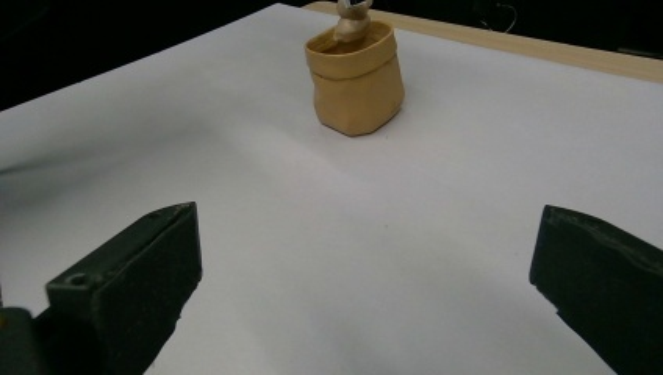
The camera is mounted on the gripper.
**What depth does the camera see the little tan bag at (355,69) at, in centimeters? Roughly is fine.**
Roughly 26cm.

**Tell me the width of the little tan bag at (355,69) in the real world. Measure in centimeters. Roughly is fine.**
I'd estimate 7cm.

